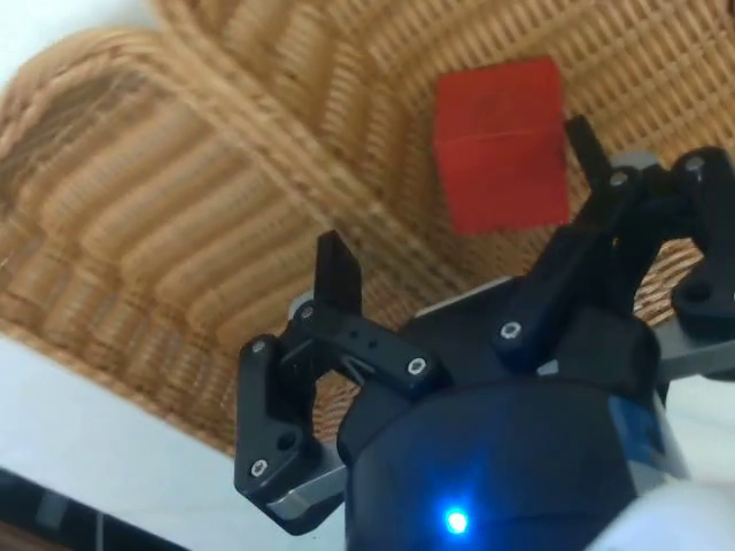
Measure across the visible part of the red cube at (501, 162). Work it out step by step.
True span: about 6.8 cm
Opposite edges: (492, 66), (508, 228)
Apparent span = sqrt((508 - 492)^2 + (228 - 66)^2) = 163 px
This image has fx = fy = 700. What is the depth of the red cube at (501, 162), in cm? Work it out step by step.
Depth = focal length * true span / apparent span = 700 * 6.8 / 163 = 29.2 cm
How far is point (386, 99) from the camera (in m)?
0.303
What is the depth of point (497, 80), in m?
0.288
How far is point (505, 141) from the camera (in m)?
0.269
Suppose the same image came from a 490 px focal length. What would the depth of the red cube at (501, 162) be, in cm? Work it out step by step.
Depth = focal length * true span / apparent span = 490 * 6.8 / 163 = 20.4 cm
